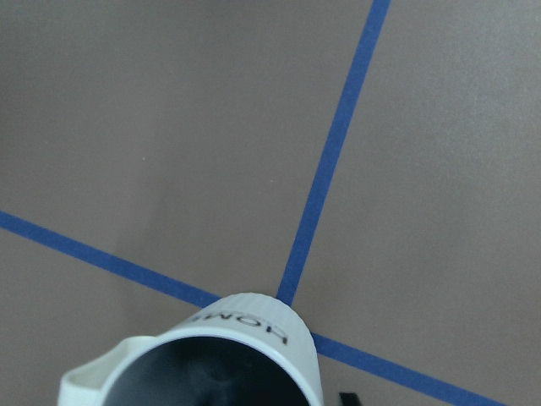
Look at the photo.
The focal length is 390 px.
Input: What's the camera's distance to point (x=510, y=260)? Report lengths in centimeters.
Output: It's 21.5 cm away.
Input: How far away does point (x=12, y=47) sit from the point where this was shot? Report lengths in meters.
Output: It's about 0.252 m away.
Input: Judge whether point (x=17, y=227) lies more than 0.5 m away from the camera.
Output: No
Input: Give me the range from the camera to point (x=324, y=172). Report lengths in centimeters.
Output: Around 22.8 cm.
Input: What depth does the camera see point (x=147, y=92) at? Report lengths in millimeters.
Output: Somewhere near 242 mm.
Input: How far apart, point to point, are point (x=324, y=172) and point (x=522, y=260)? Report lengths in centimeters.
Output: Estimated: 11.9 cm.
